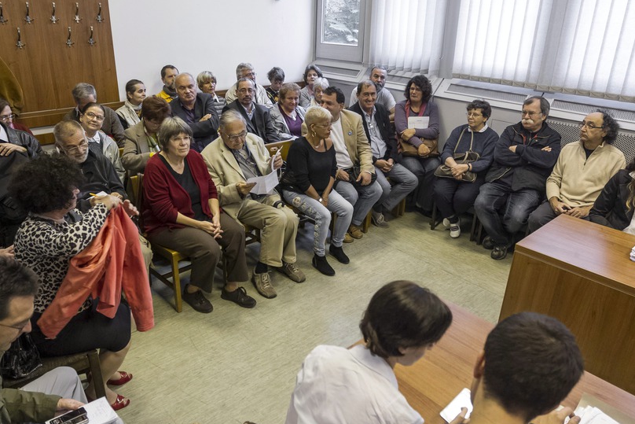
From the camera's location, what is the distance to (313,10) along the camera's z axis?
19.9 feet

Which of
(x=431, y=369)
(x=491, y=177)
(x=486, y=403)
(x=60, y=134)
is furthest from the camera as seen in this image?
(x=491, y=177)

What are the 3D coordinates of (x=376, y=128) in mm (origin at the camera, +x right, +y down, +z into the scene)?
(565, -810, 4554)

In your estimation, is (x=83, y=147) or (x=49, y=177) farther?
(x=83, y=147)

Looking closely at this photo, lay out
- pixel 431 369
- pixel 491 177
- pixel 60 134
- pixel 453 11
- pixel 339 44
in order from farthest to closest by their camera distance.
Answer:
pixel 339 44 > pixel 453 11 > pixel 491 177 > pixel 60 134 > pixel 431 369

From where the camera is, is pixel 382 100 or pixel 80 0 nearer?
pixel 80 0

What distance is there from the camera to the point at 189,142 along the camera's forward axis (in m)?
2.95

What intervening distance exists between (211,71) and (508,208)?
3407 millimetres

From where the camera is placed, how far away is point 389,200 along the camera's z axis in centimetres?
451

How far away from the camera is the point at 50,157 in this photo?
6.25 feet

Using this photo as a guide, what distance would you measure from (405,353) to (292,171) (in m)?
2.43

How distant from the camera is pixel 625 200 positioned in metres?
3.02

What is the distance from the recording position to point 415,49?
5.24m

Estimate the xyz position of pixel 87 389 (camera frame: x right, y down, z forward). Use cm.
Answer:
(-110, 85, 222)

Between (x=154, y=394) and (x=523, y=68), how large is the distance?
4252mm

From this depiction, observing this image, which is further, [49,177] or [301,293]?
[301,293]

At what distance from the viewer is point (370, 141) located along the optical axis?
441cm

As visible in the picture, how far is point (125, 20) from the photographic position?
4.36m

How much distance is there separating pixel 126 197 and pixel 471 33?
147 inches

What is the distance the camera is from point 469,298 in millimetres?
3423

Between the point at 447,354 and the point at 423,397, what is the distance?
248 mm

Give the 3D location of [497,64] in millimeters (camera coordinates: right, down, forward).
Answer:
(1790, -1472, 4701)

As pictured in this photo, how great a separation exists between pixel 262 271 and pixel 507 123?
109 inches
